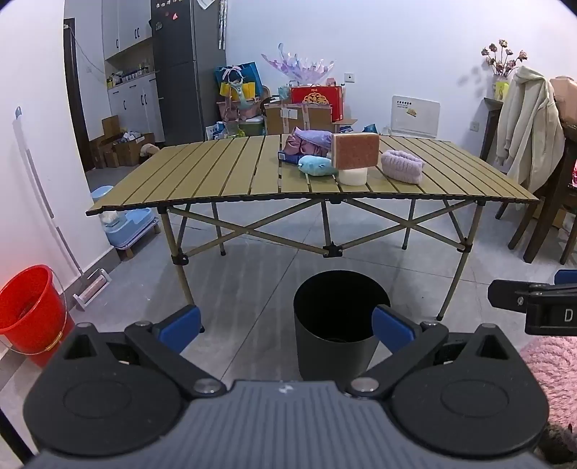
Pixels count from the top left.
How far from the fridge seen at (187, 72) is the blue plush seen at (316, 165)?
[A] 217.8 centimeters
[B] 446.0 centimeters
A
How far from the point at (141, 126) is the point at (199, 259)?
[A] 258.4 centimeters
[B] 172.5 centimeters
A
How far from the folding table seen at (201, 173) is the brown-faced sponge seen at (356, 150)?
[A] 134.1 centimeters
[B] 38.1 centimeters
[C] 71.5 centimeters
B
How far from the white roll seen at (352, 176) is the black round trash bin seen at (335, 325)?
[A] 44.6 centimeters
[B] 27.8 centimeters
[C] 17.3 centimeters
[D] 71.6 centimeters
A
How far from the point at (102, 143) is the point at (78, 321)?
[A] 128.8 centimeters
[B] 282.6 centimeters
B
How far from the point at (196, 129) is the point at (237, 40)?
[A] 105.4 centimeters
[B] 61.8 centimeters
A
